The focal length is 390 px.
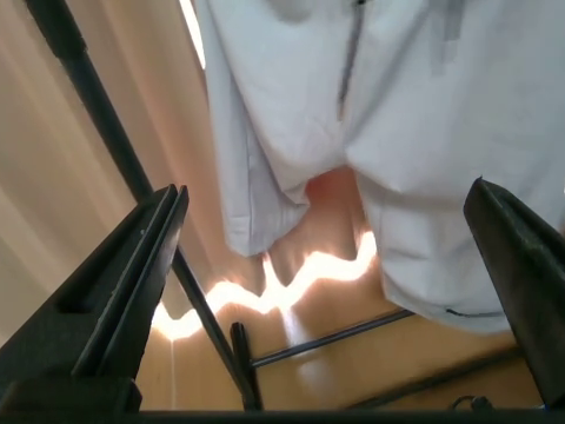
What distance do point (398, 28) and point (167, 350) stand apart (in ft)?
2.90

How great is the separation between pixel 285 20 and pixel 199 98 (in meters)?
0.32

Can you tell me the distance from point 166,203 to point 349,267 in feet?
2.85

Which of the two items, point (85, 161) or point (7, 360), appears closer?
point (7, 360)

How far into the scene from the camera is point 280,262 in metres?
0.95

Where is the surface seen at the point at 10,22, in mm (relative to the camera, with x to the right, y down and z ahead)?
(-371, -258, 530)

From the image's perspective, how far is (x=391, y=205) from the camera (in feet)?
1.70

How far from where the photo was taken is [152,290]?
0.15 meters

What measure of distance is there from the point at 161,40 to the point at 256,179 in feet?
0.89

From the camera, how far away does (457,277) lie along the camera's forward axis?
567mm

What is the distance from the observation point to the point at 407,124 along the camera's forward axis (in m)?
0.40

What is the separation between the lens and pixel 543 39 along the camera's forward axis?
30.4 cm

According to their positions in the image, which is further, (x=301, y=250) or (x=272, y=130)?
(x=301, y=250)

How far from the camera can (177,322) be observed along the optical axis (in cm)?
98.0

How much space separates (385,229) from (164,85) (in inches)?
16.94

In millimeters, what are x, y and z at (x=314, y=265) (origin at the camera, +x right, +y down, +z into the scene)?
(84, 137, 981)

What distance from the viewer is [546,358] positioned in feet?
0.42

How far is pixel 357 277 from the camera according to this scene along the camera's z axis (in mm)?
1007

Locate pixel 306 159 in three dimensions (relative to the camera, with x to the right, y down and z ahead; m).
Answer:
(0.031, -0.068, 0.492)

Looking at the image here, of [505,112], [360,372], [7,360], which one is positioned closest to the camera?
[7,360]

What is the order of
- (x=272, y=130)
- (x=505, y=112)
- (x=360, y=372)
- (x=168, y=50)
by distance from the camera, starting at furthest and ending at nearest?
(x=360, y=372), (x=168, y=50), (x=272, y=130), (x=505, y=112)

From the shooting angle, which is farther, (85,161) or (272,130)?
(85,161)

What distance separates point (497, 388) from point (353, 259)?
421 millimetres
